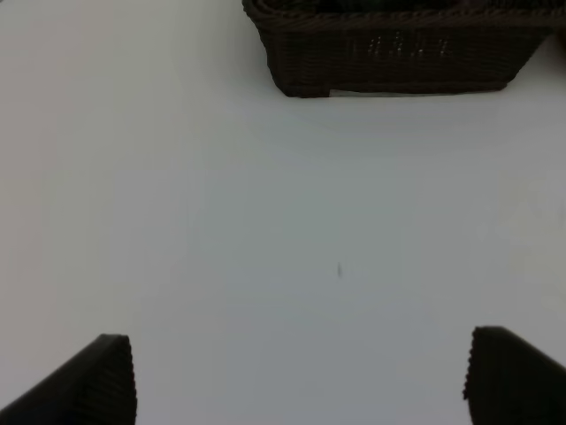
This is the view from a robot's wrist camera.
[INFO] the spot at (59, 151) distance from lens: 19 inches
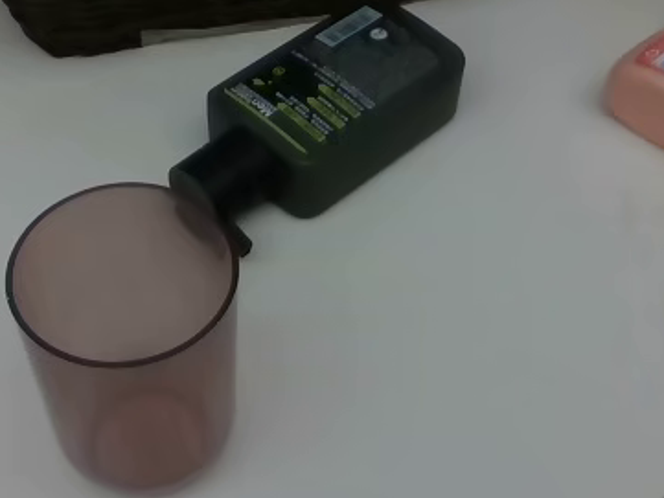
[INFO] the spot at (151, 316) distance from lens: 15 inches
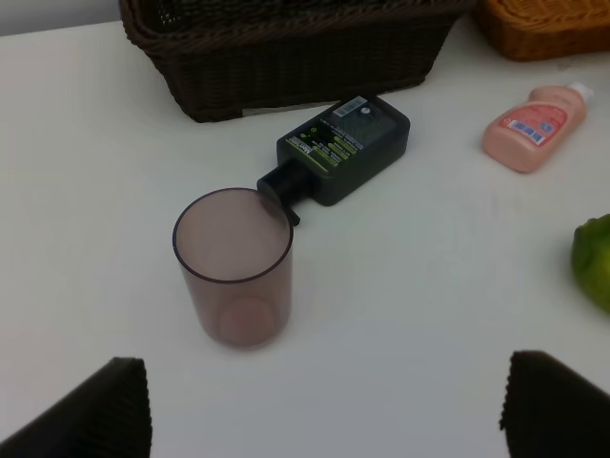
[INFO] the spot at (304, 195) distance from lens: 19 inches
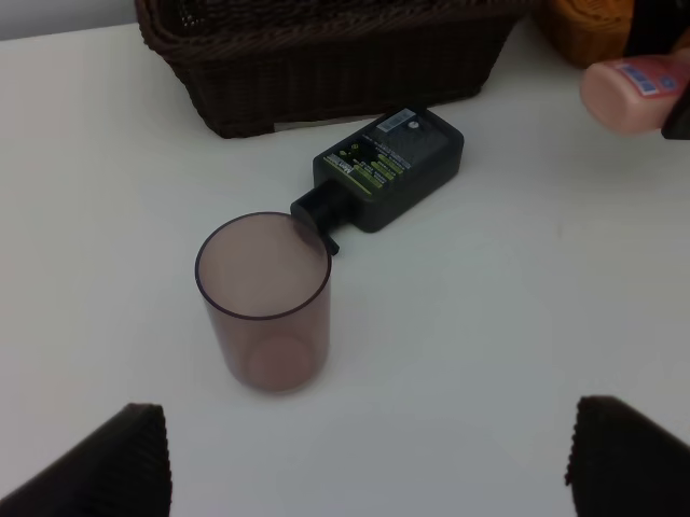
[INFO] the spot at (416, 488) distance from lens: 14 inches
